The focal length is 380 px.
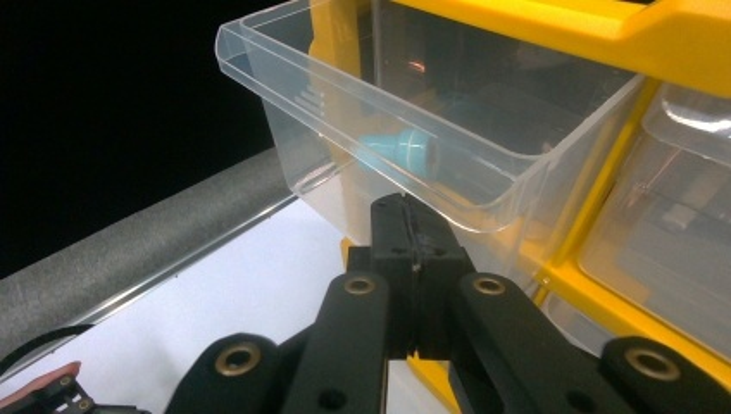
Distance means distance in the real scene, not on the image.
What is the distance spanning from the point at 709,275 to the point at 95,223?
4.904 ft

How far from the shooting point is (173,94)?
3.547 ft

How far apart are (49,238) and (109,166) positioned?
0.320 m

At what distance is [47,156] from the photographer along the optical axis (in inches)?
38.50

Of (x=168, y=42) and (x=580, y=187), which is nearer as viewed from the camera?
(x=580, y=187)

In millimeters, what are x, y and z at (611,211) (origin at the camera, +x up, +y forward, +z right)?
(-1, 122, 81)

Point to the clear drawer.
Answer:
(371, 130)

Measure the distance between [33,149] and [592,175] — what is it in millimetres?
1246

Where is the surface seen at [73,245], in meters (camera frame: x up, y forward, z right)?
(-0.130, 1.262, -0.989)

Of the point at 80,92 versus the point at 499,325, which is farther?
the point at 80,92

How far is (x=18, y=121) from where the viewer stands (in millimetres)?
897

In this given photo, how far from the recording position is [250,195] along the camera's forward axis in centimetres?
141.5

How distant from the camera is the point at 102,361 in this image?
0.356 metres

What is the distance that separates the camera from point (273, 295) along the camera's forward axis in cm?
39.0

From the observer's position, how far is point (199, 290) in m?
0.403

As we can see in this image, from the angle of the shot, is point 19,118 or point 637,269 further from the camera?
point 19,118

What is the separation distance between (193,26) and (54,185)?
0.588 metres

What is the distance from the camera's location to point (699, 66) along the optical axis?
7.5 cm
